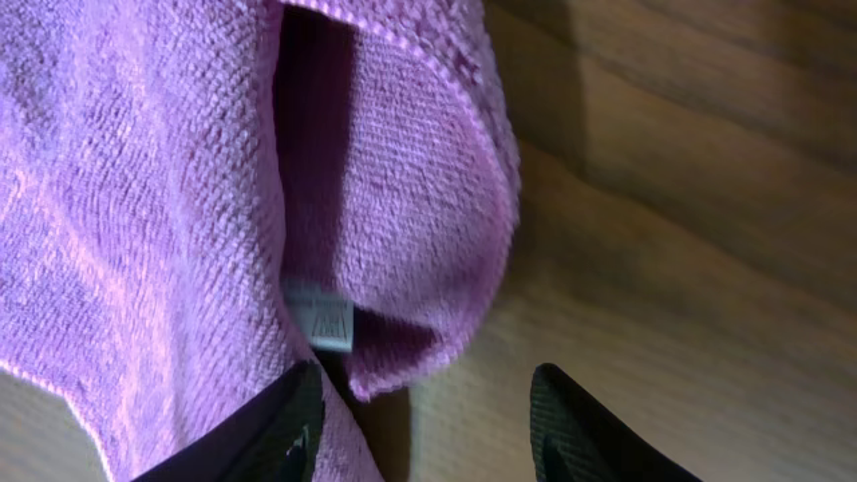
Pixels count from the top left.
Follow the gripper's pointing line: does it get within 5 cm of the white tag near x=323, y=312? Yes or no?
yes

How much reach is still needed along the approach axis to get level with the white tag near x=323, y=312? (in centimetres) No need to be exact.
2

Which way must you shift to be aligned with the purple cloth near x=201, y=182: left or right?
left

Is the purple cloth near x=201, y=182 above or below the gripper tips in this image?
above

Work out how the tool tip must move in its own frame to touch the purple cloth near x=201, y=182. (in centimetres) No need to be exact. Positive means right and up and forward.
(-5, 4, 1)

